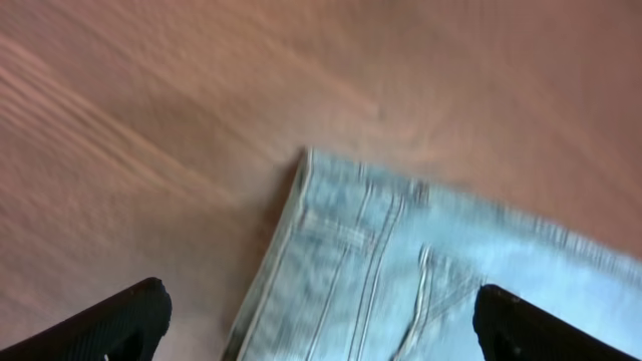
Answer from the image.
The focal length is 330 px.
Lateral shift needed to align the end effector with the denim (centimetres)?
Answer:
5.5 cm to the right.
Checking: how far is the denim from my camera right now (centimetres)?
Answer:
25.7 cm.
